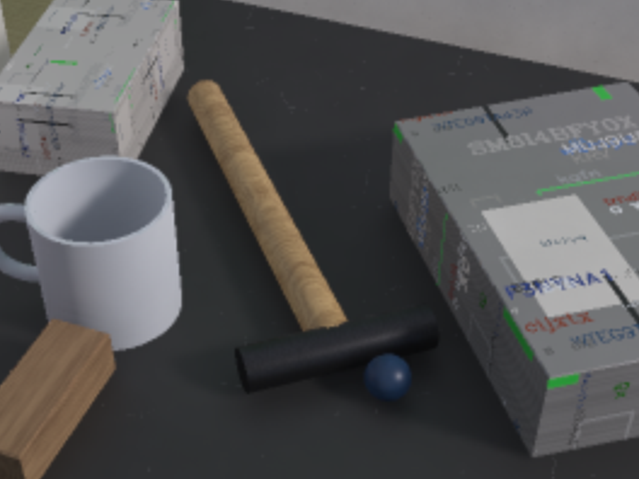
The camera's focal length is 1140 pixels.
Input: distance from the ball at (x=388, y=378) to the point at (x=531, y=81)?
A. 0.169 m
B. 0.349 m
Output: B.
Input: Could you figure out which of the point at (x=572, y=168) and the block at (x=37, y=405) is farther away?
A. the block at (x=37, y=405)
B. the point at (x=572, y=168)
Output: B.
Input: Which is nearest the camera out of the mug at (x=98, y=274) and the point at (x=531, y=81)?
A. the mug at (x=98, y=274)
B. the point at (x=531, y=81)
Output: A.
Input: Answer this for the image: the point at (x=599, y=393) closer to the camera than the point at (x=173, y=148)?
A. No
B. Yes
Output: B.
